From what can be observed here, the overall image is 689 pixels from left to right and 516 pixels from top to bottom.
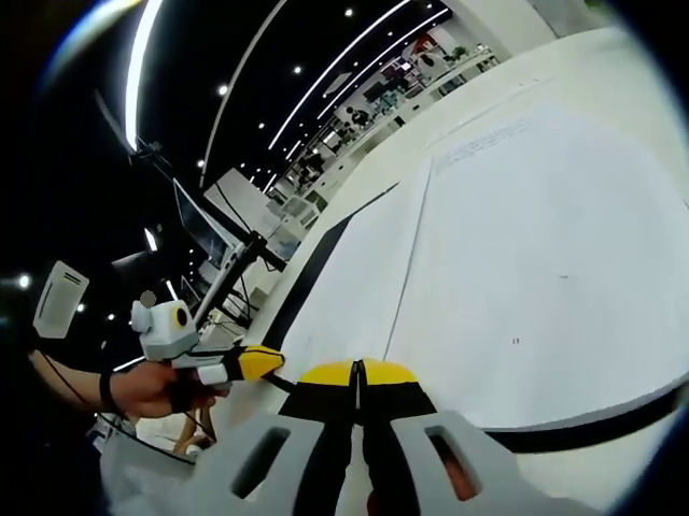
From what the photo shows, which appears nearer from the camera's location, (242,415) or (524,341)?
(524,341)

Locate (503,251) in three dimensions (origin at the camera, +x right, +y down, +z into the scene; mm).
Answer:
(79, -6, 101)

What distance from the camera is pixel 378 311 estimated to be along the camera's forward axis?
0.157 metres

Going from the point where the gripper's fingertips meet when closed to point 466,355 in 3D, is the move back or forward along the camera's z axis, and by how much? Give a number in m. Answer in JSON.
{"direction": "back", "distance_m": 0.043}

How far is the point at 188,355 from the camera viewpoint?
0.206 m

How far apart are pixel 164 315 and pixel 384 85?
19.045ft

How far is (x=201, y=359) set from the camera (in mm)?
198

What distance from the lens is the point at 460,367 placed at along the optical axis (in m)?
0.081

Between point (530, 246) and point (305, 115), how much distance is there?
6319 mm

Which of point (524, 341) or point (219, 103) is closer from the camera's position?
point (524, 341)

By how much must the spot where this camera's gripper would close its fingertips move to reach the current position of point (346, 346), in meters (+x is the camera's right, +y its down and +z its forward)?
(-0.009, -0.001, 0.034)

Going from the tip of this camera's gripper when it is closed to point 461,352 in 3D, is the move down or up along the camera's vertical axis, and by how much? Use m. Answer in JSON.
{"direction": "up", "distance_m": 0.023}

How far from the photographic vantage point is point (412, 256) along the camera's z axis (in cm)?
16.9

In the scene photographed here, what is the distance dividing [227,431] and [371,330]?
28.1 cm

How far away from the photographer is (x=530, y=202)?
0.101 m

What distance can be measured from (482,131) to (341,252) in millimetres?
252

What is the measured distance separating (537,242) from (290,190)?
223.50 inches

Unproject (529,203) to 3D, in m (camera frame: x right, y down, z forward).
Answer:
(0.105, -0.035, 0.102)

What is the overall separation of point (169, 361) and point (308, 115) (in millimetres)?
6280

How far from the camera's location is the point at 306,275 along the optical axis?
1.282 feet

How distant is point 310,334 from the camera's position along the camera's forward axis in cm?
22.0

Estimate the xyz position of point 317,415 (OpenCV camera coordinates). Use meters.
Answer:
(-0.011, 0.049, 0.061)

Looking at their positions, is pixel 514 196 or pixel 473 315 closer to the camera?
pixel 473 315

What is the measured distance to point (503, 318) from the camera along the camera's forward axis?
79mm

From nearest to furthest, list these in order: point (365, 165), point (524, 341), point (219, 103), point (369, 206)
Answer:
1. point (524, 341)
2. point (369, 206)
3. point (365, 165)
4. point (219, 103)

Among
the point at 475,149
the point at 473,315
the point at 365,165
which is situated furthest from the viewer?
the point at 365,165

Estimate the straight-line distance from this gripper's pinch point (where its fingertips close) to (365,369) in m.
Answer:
0.028
